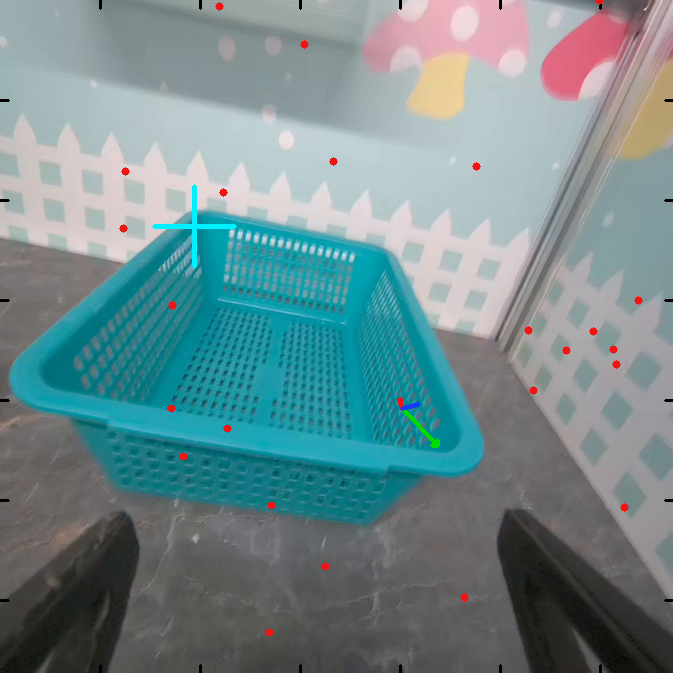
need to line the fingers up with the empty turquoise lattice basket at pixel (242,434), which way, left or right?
Left

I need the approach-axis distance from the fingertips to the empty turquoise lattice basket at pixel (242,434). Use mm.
86 mm

